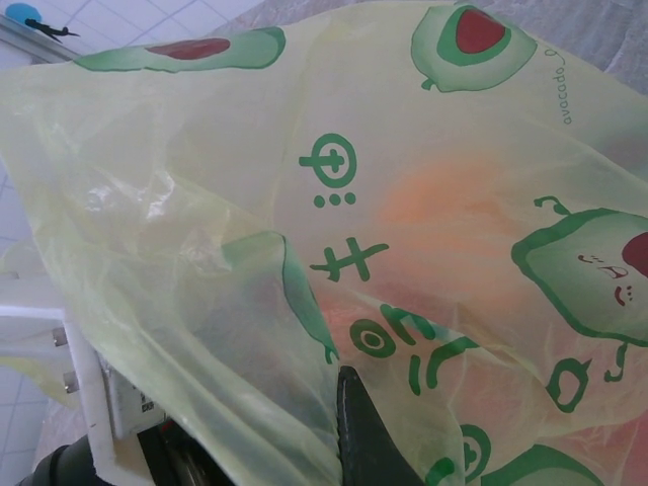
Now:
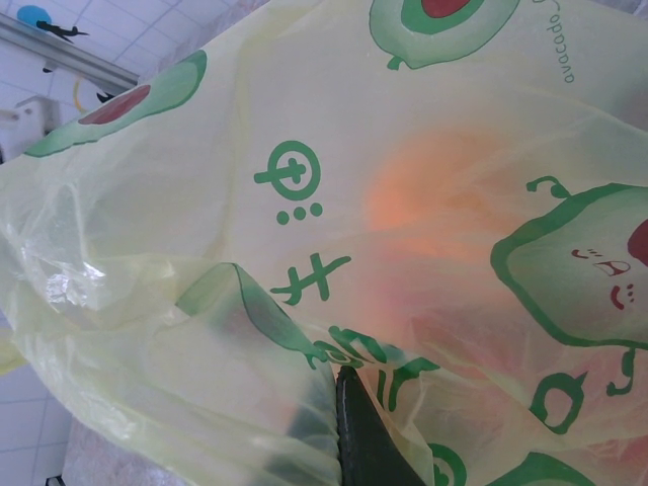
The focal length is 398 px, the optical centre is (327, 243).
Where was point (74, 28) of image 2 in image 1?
[64, 29]
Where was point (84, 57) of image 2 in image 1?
[72, 57]
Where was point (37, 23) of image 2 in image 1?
[26, 21]
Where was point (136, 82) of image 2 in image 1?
hidden
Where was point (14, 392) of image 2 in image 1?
out of view
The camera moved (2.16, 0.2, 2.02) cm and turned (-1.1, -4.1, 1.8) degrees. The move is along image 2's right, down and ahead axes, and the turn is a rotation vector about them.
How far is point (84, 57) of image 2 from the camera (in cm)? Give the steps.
Match in image 1: (72, 57)
Lens distortion: small
With the camera's turn undone = (72, 57) rotated by (1.1, 4.1, -1.8) degrees = (103, 63)
Shift in x = 103 - 84 = 19 px
Pixels from centre = 103 - 327 = -224 px
Depth = (focal length * move right - pixels from centre * move ahead) / shift = (398 * 2.16 - (-224) * 2.02) / 19 = (859.68 - (-452.48)) / 19 = 1312.16 / 19 = 69.1 cm
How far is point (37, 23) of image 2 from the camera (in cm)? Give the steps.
Match in image 1: (26, 21)
Lens distortion: small
With the camera's turn undone = (26, 21) rotated by (1.1, 4.1, -1.8) degrees = (59, 31)
Shift in x = 59 - 37 = 22 px
Pixels from centre = 59 - 327 = -268 px
Depth = (focal length * move right - pixels from centre * move ahead) / shift = (398 * 2.16 - (-268) * 2.02) / 22 = (859.68 - (-541.36)) / 22 = 1401.04 / 22 = 63.7 cm
